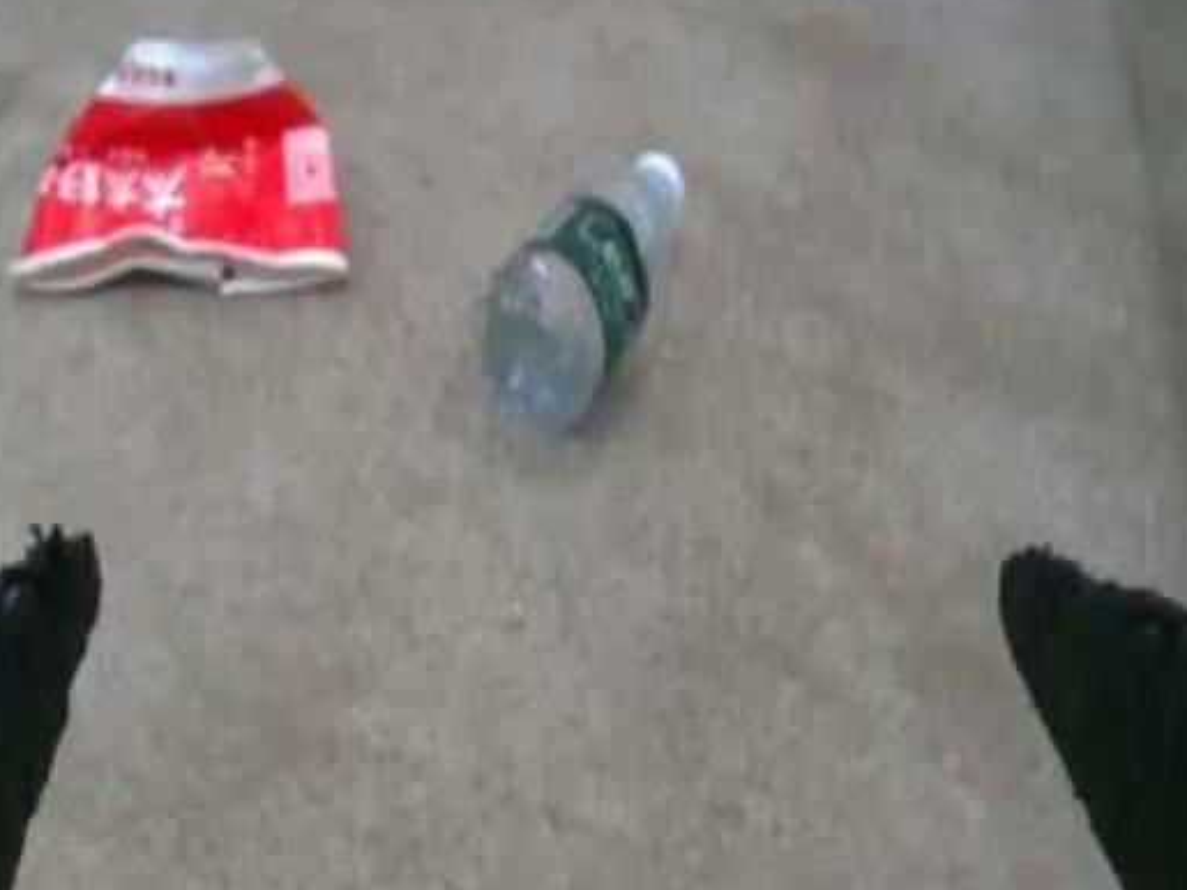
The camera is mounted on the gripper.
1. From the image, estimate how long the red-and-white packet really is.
~14.6 centimetres
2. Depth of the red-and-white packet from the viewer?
~56.6 centimetres
